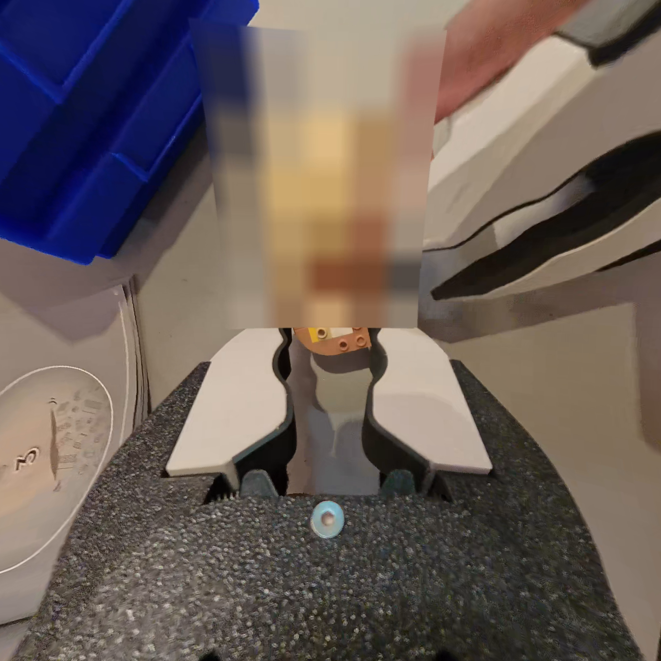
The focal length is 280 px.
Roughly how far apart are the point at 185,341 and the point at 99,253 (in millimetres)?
82

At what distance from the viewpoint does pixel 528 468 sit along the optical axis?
0.202ft

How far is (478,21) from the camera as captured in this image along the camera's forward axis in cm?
6.8

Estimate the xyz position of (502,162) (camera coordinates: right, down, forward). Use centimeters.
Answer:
(3.9, -3.8, 6.2)

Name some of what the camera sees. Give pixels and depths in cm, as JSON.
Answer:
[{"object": "blue plastic bin", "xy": [89, 125], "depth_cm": 14.1}, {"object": "white numbered parts bag", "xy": [53, 447], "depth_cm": 16.0}]

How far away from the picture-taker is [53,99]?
0.117m

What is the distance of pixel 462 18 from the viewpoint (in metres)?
0.070

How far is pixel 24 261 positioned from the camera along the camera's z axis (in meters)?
0.200

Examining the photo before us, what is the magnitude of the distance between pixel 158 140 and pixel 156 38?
0.048m

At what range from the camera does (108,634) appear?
3.8 cm

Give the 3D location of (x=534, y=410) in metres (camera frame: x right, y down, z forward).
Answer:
(0.112, 0.044, 0.152)

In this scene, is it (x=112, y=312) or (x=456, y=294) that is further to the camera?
(x=112, y=312)

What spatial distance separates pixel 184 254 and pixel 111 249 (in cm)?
5.0

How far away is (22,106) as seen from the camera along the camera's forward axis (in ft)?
0.365

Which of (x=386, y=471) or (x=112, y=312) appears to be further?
(x=112, y=312)

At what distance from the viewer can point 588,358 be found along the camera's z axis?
153 mm

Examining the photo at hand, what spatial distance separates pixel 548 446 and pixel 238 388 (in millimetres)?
165

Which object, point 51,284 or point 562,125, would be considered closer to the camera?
point 562,125
